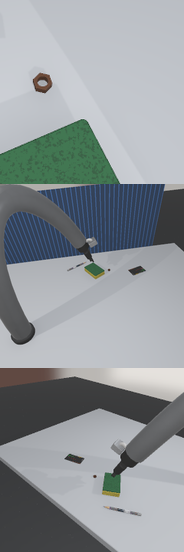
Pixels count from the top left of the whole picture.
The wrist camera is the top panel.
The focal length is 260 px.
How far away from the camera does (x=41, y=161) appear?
5.80 inches

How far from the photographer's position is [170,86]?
0.219 m

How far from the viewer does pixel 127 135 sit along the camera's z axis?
7.72 inches

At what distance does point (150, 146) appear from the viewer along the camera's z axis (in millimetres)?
197

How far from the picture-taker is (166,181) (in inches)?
7.49
